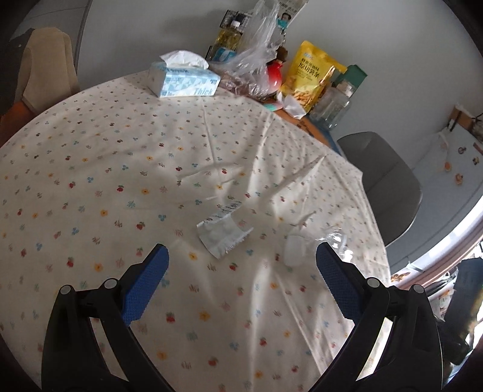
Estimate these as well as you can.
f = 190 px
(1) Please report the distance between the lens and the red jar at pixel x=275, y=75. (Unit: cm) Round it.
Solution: around 56 centimetres
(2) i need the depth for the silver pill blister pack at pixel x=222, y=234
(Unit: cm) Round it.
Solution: around 17 centimetres
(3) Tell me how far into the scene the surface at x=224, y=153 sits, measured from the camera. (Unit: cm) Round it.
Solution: around 26 centimetres
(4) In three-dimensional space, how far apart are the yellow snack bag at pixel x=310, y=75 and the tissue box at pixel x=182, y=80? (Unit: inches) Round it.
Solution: around 21 inches
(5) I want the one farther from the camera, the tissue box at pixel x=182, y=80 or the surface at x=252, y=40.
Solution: the surface at x=252, y=40
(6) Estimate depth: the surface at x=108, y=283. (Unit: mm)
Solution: around 61 millimetres
